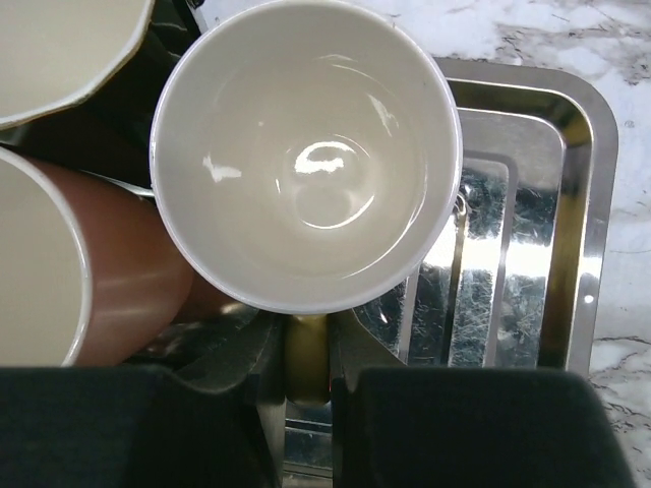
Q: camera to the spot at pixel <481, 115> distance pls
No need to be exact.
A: 20 centimeters.
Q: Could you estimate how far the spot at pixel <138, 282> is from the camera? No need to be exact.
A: 13 centimeters.
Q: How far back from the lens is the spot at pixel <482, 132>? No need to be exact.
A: 20 centimeters.
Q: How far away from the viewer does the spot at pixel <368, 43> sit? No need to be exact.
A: 11 centimeters.
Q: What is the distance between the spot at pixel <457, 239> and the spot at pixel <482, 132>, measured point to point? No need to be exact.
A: 6 centimeters.
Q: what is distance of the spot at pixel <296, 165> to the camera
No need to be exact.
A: 14 centimeters.
